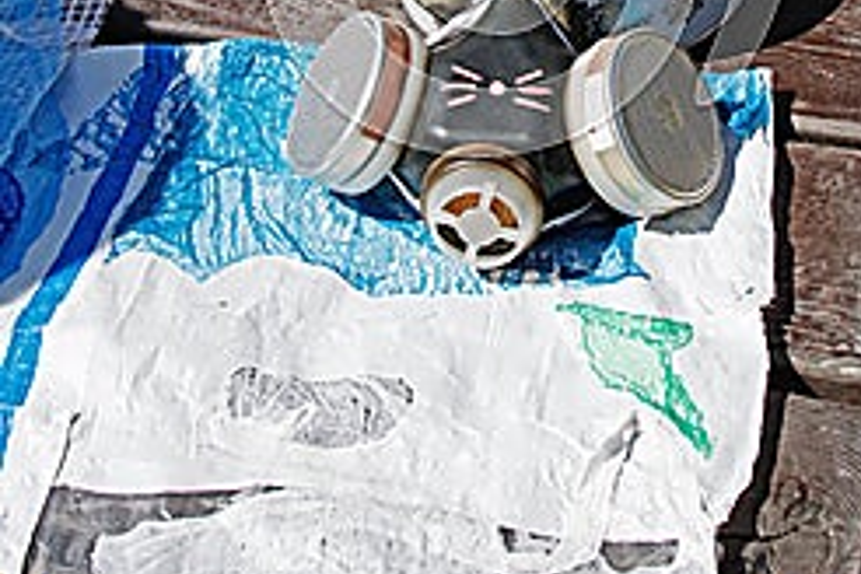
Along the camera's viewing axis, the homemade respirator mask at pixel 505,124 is 158.5 cm out.
